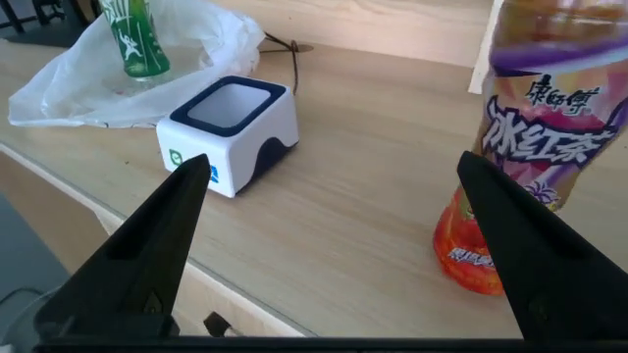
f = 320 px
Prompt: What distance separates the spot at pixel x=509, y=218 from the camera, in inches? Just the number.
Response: 4

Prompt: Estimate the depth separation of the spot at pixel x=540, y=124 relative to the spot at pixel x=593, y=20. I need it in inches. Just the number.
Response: 1

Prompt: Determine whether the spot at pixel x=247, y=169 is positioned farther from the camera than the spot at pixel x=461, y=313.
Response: Yes.

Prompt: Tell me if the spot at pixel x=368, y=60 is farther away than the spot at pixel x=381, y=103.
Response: Yes.

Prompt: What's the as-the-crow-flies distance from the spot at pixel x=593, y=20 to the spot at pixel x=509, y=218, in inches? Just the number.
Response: 3

